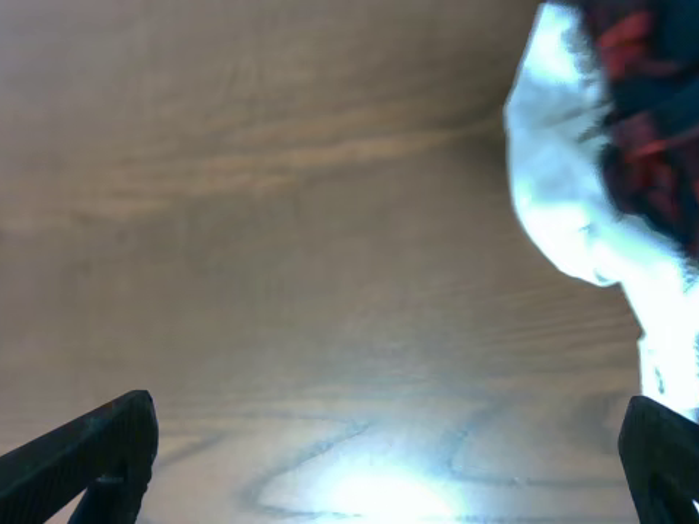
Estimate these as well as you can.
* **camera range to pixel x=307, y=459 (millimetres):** 330
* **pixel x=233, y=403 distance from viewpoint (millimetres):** 350
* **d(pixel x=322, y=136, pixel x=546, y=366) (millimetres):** 228
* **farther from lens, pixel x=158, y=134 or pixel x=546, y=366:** pixel x=158, y=134
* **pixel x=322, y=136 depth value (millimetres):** 359
